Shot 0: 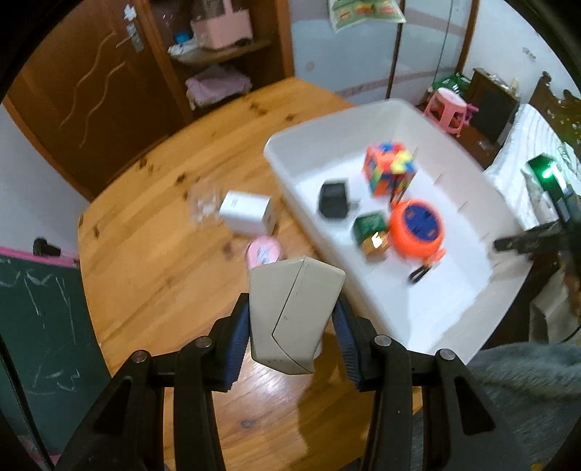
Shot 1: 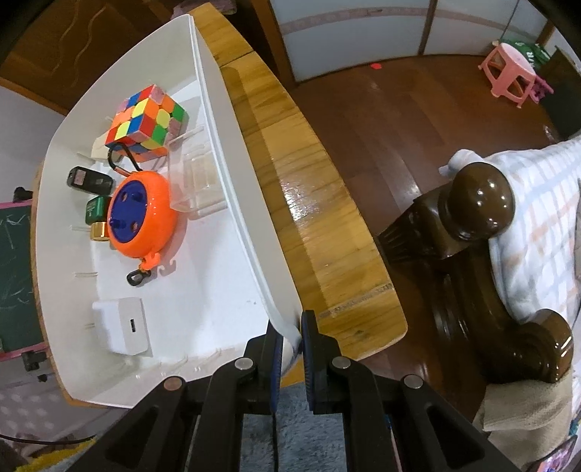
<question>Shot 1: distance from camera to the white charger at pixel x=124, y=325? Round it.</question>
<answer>0.16m</answer>
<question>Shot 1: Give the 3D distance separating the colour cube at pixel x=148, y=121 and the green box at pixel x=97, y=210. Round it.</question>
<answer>0.10m</answer>
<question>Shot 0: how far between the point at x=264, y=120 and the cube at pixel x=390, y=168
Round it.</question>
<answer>0.27m</answer>
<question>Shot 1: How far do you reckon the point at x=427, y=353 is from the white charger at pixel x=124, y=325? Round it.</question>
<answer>0.89m</answer>
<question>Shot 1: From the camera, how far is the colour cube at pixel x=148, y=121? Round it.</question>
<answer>0.16m</answer>
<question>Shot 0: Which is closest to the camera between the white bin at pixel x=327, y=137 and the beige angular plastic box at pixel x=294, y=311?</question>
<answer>the beige angular plastic box</answer>
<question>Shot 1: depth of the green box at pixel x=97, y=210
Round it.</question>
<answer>0.17m</answer>
